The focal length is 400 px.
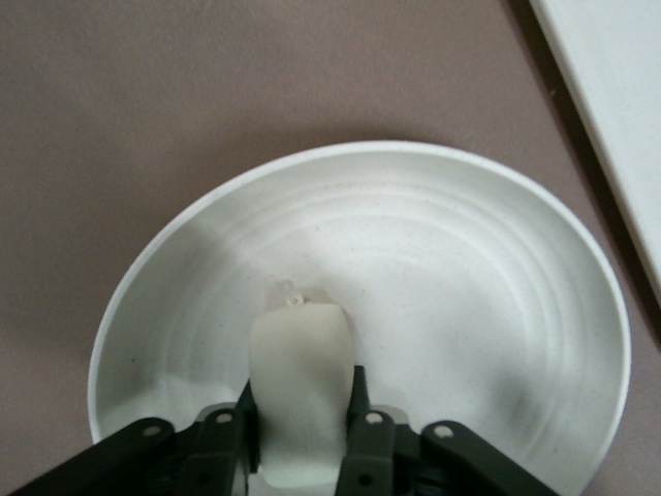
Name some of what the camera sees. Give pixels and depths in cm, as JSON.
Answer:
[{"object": "bun", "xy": [300, 388], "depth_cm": 12.5}]

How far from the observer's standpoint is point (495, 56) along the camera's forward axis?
138mm

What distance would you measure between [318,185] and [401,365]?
0.262 feet

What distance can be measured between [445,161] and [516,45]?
54 millimetres

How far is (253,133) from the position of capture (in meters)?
0.138

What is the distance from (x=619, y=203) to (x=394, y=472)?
130 millimetres

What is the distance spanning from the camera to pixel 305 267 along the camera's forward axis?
141 mm

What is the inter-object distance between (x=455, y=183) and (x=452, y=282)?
0.040 metres

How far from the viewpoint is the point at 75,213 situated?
0.139 meters

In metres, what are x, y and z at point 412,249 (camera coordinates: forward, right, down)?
(0.141, 0.028, -0.001)

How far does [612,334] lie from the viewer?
14.1cm

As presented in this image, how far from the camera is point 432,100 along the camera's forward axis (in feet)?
0.459

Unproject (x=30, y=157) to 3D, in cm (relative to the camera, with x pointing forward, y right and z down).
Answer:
(13.3, -10.2, -3.2)

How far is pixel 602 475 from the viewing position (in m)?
0.196

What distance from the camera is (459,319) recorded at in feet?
0.509

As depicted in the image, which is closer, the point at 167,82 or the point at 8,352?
the point at 167,82

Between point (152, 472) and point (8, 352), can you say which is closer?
point (152, 472)
